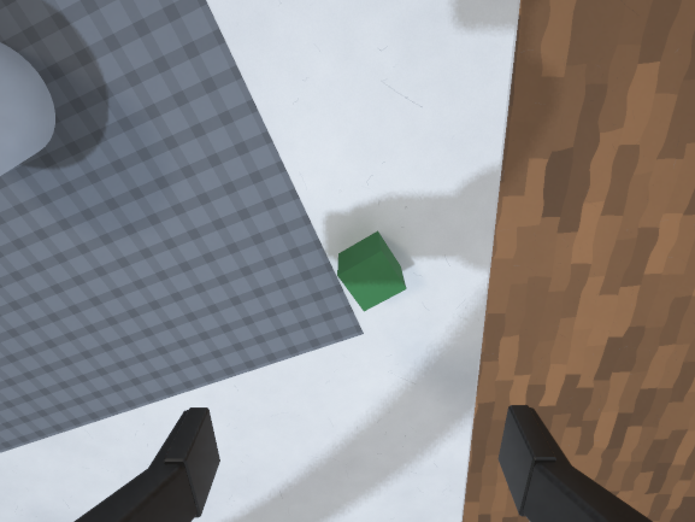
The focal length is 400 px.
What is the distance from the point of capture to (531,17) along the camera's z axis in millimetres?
721

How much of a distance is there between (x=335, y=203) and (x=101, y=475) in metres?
0.324

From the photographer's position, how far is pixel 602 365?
108.0 cm

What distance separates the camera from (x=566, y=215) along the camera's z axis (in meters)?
0.888

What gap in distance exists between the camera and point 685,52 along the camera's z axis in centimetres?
74.5

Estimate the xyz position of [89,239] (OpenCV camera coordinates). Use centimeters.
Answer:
(-16.0, -1.4, 25.2)

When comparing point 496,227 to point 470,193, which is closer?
point 470,193

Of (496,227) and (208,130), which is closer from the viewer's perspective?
(208,130)

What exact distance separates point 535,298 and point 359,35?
92.8 cm

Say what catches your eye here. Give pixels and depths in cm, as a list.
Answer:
- cube [370, 271]: 22.9 cm

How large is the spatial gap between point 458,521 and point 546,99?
2.443ft

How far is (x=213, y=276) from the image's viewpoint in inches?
10.38

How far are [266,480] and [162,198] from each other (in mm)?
262

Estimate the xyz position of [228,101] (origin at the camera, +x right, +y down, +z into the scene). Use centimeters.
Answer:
(-6.3, -8.5, 21.6)

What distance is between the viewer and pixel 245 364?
0.297 metres

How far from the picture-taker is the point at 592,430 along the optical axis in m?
1.192

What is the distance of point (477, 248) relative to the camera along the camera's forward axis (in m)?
0.255
